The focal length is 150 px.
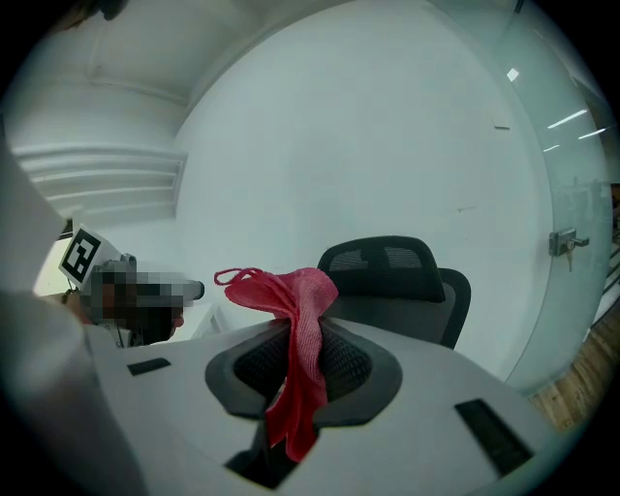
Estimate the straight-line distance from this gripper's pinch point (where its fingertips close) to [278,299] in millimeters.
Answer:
21

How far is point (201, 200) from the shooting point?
902 mm

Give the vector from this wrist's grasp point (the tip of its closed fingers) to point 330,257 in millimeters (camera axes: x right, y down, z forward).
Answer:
(69, -19, 323)

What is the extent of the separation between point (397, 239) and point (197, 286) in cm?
41.7

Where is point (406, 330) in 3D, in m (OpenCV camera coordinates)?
(0.282, 0.250, 0.347)

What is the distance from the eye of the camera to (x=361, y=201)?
47.8 centimetres

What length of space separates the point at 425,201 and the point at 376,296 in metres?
0.341

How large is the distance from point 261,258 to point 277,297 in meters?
0.660

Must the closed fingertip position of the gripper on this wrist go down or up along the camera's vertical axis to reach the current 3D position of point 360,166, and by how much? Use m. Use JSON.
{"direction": "up", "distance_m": 0.329}

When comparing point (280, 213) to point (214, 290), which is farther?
point (214, 290)

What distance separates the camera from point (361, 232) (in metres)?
0.496

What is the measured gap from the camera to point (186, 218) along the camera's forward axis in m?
1.065

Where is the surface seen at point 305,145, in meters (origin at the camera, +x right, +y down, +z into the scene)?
(-0.017, -0.402, 0.521)

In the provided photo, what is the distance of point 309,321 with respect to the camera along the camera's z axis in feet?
0.282

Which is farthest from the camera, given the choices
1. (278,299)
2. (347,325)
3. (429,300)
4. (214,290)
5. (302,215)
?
(214,290)

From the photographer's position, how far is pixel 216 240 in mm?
885

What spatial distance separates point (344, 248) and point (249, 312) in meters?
0.796

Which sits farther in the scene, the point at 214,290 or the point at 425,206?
the point at 214,290

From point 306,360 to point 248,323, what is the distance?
1036mm

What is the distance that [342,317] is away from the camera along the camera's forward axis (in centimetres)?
46.9

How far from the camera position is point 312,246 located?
0.592 metres

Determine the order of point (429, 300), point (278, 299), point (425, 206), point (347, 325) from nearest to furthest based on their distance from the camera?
point (347, 325), point (278, 299), point (429, 300), point (425, 206)

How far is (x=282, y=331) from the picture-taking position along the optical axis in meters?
0.085

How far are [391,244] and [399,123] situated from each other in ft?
1.390

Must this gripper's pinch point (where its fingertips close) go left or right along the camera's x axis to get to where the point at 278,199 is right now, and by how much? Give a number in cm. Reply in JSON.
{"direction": "left", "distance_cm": 13.2}

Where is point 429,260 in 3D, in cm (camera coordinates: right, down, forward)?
(26.2, 3.2, 26.7)

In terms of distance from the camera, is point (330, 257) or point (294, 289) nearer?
point (294, 289)
